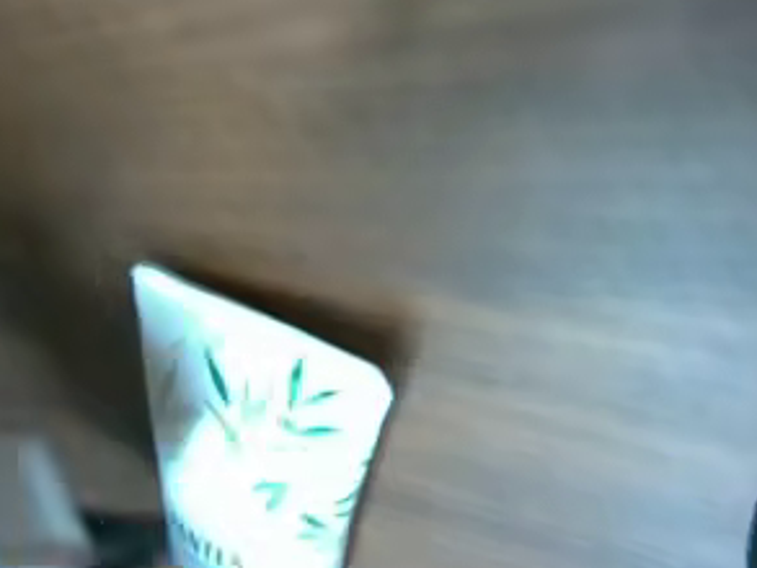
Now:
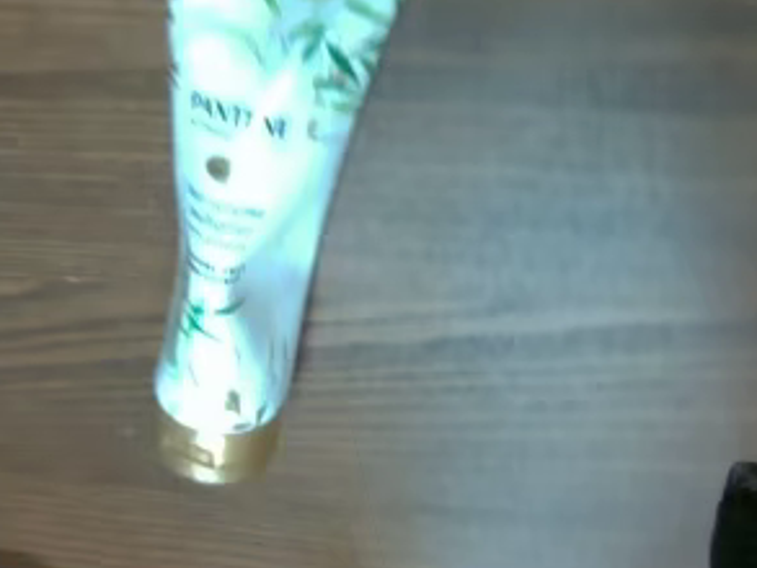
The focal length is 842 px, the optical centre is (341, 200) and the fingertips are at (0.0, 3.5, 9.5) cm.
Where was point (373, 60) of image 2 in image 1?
[346, 509]
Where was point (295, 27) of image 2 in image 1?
[258, 480]
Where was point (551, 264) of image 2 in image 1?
out of view
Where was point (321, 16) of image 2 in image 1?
[283, 474]
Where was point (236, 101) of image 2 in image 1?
[215, 541]
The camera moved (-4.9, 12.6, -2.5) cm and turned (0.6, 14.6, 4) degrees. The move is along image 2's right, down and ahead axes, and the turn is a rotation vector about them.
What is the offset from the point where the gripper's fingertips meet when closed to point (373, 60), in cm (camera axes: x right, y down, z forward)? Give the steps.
In image 1: (346, 509)
Lens distortion: small
Without the rotation = (346, 509) rotated by (-0.6, -14.6, -4) degrees = (150, 535)
Disparity in y = 535 − 60 = 475 px
Pixels from centre = 535 − 200 = 335 px
Depth = (focal length × move down − pixels from centre × move ahead) ÷ disparity = (842 × 12.6 − 335 × (-2.5)) ÷ 475 = (10609.2 − (-837.5)) ÷ 475 = 11446.7 ÷ 475 = 24.1 cm
Right of the camera = (x − centre x) × depth ÷ focal length = (373 − 341) × 24.1 ÷ 842 = 0.9 cm
Down from the camera = (y − centre y) × depth ÷ focal length = (60 − 200) × 24.1 ÷ 842 = -4.0 cm
From the fingertips = (right, down, depth) − fingertips = (0.9, -4.0, 24.1) − (0.0, 3.5, 9.5) = (0.9, -7.5, 14.6) cm
Between the fingers? no
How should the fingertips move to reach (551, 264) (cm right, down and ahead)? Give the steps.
In image 1: out of view, so can't triangulate
Depth by eye ≈ 28.3 cm
Right of the camera = (x − centre x) × depth ÷ focal length = (551 − 341) × 28.3 ÷ 842 = 7.1 cm
Down from the camera = (y − centre y) × depth ÷ focal length = (264 − 200) × 28.3 ÷ 842 = 2.2 cm
From the fingertips = (right, down, depth) − fingertips = (7.1, 2.2, 28.3) − (0.0, 3.5, 9.5) = (7.1, -1.3, 18.8) cm
Between the fingers? no
